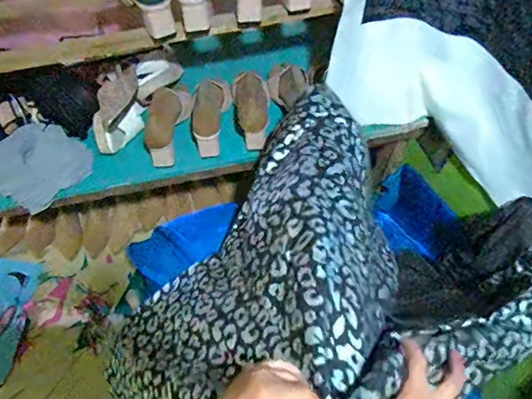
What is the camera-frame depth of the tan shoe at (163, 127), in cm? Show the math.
Opposite edges: (180, 88), (154, 167)
Actual size across the view ≈ 17.8 cm
Size in the image = √((180 − 154)² + (167 − 88)²) = 83 px
Focal length ≈ 440 px
Distance = focal length × actual size / size in the image = 440 × 17.8 / 83 = 94.4 cm
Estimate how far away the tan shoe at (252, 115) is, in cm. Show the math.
Opposite edges: (247, 71), (257, 150)
Actual size across the view ≈ 17.7 cm
Size in the image = √((257 − 247)² + (150 − 71)²) = 80 px
Distance = focal length × actual size / size in the image = 440 × 17.7 / 80 = 97.3 cm
